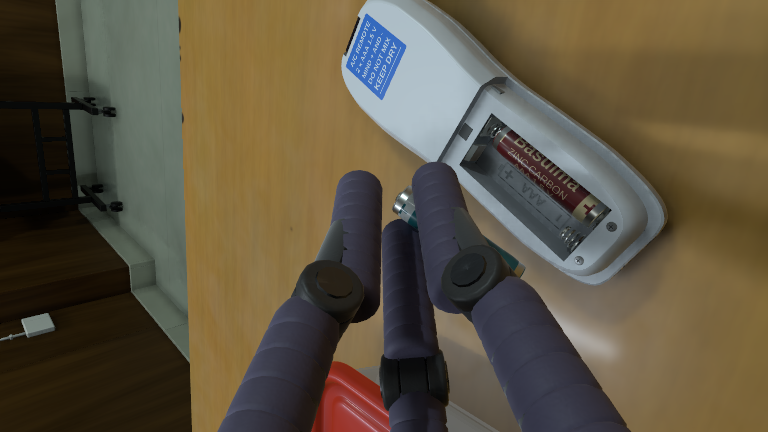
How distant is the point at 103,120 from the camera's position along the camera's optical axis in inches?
81.24

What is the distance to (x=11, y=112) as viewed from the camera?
1992 millimetres

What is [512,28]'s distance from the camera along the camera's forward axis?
16.4 centimetres

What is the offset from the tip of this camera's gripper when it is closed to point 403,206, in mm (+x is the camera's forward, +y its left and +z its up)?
(5, -1, 5)

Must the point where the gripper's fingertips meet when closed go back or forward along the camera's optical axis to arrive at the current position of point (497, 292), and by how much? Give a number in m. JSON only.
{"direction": "back", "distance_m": 0.048}

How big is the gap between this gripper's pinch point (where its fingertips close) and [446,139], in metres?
0.05

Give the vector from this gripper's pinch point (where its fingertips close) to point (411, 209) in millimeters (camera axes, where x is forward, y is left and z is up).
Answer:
(5, -4, 4)

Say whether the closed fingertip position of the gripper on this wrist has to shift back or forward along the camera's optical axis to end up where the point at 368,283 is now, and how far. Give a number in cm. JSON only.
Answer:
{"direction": "back", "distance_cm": 3.4}

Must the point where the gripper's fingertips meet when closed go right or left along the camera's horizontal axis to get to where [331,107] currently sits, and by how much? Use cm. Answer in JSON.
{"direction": "left", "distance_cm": 3.4}

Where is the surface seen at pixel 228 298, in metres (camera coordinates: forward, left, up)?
(0.374, 0.132, -0.070)

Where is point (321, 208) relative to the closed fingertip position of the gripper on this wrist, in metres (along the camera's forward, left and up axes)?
(0.133, 0.042, 0.007)

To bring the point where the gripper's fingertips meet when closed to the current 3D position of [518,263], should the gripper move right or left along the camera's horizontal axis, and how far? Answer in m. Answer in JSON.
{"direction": "right", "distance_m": 0.035}

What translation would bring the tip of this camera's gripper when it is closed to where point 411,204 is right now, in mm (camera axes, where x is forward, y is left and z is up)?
(4, -4, 6)

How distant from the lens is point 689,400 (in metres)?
0.14

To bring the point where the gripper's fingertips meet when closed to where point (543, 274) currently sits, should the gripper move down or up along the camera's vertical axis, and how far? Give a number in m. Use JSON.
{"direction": "down", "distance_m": 0.020}

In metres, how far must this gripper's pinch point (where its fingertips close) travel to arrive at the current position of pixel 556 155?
0.06

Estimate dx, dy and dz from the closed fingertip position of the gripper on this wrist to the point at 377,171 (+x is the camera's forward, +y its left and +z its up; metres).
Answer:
(0.095, 0.008, 0.025)

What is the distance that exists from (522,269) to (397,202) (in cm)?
4.2
